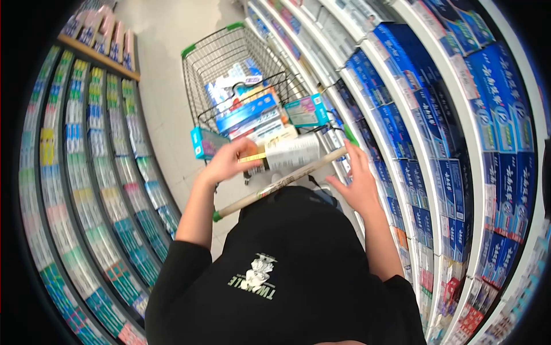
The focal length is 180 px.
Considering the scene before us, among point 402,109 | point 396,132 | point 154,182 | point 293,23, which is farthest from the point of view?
point 154,182

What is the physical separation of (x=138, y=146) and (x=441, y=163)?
206.5cm

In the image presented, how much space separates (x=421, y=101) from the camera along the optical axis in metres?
0.363

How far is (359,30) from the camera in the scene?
0.386 metres

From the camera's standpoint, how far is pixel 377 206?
1.166 feet

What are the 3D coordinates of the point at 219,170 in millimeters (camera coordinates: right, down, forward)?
(-160, -18, 383)

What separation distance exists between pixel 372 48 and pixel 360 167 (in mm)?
406

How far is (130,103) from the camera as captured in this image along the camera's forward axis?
1.197 m

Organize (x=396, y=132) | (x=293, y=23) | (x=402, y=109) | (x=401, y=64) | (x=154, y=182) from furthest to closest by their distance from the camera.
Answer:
1. (x=154, y=182)
2. (x=293, y=23)
3. (x=396, y=132)
4. (x=402, y=109)
5. (x=401, y=64)

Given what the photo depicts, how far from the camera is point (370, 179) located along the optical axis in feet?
1.190

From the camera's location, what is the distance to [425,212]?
590 mm

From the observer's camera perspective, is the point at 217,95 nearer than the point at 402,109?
No

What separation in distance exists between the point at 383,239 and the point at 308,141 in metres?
0.291

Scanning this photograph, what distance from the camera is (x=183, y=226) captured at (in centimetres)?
34.9

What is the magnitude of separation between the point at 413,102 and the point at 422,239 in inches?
26.25

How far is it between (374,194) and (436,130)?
301 mm

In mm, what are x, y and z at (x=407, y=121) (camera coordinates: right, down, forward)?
(378, -183, 446)

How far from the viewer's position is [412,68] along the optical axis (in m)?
0.330

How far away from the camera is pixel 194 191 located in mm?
372

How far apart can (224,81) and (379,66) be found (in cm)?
85.6

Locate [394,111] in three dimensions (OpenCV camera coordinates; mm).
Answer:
(380, -240, 517)

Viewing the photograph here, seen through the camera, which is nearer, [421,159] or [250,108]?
[421,159]

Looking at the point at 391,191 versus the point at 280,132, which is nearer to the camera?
the point at 280,132
